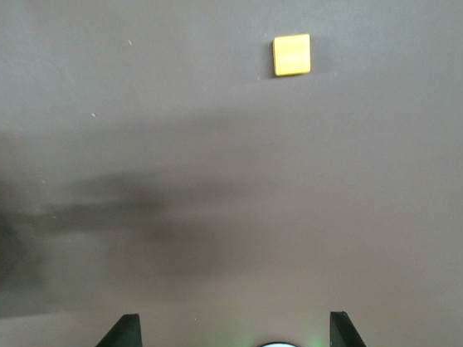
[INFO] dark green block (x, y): Not visible.
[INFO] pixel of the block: column 292, row 55
